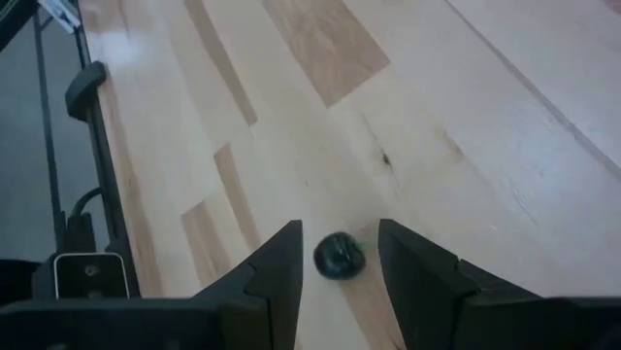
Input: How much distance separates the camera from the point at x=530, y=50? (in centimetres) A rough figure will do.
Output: About 15 cm from the camera.
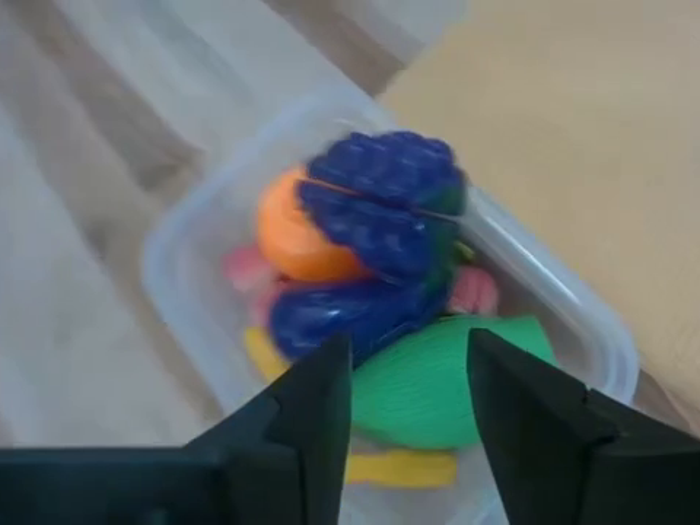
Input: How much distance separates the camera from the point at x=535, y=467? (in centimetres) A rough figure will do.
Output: About 7 cm from the camera.
